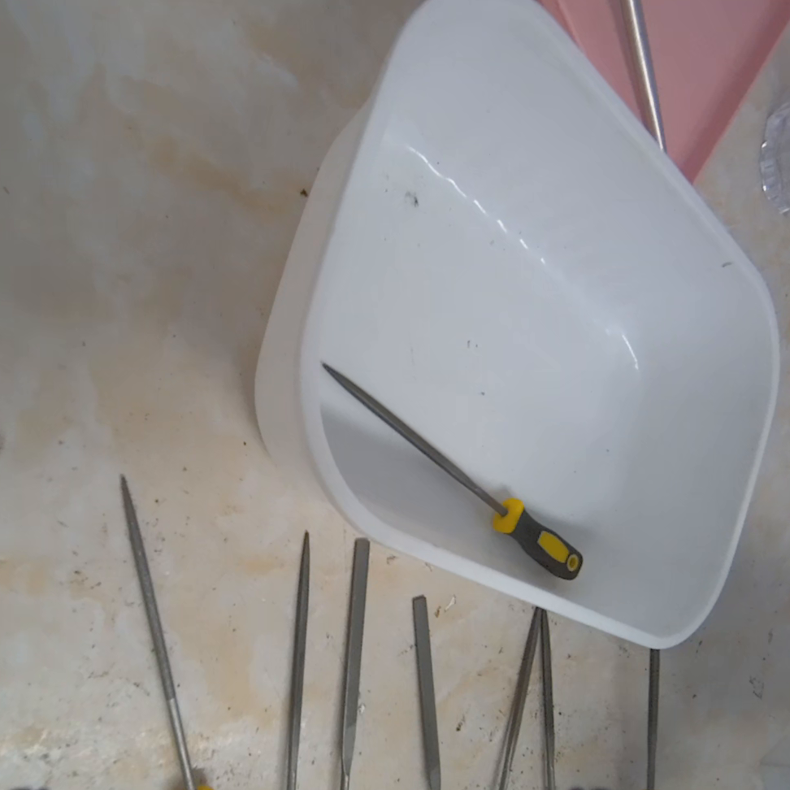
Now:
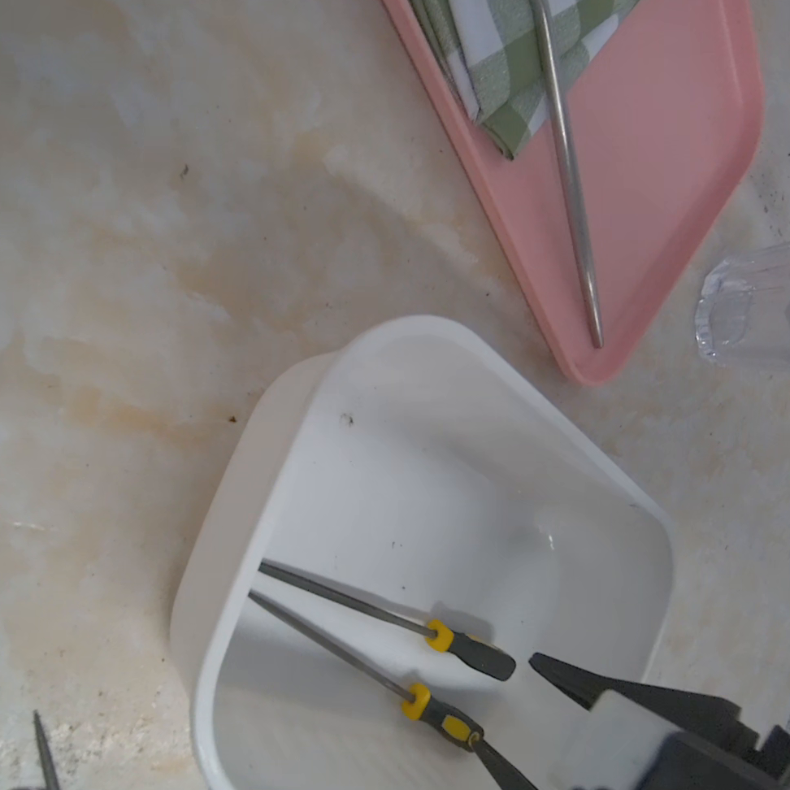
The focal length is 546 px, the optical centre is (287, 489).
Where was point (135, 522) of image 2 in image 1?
[214, 287]
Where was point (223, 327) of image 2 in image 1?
[292, 95]
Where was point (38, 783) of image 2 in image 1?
[126, 554]
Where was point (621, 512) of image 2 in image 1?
[711, 303]
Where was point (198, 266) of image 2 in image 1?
[266, 26]
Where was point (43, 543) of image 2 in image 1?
[127, 293]
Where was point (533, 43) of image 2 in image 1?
out of view
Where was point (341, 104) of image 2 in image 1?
out of view
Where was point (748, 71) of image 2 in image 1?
out of view
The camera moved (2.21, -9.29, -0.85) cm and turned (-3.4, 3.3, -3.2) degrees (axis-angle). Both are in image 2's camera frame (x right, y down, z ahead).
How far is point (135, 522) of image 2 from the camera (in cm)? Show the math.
Match in image 1: (214, 287)
Lens distortion: small, but non-square pixels can throw off triangulation
Depth by eye ≈ 19.9 cm
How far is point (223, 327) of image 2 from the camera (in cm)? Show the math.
Match in image 1: (292, 95)
Lens distortion: small, but non-square pixels can throw off triangulation
Depth by eye ≈ 20.2 cm
